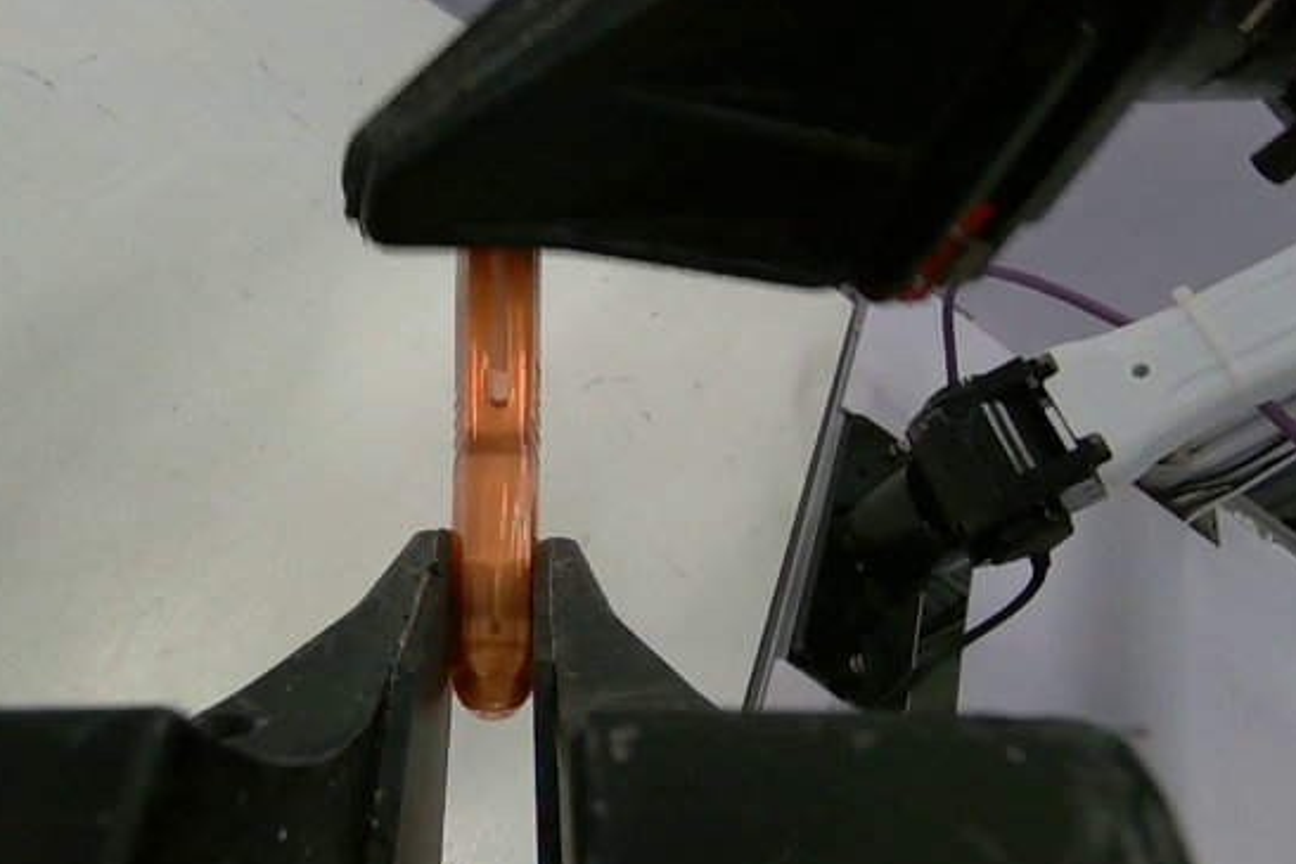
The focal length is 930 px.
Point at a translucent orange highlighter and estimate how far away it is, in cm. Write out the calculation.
Pixel: (498, 422)
Edges: (456, 483), (536, 484)
Apparent span = √((536 − 456)² + (484 − 483)²) = 80 px
Actual span ≈ 1.2 cm
Distance = focal length × actual span ÷ apparent span = 930 × 1.2 ÷ 80 = 13.9 cm
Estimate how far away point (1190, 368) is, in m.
0.40
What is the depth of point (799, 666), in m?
0.48
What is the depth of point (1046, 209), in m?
0.14
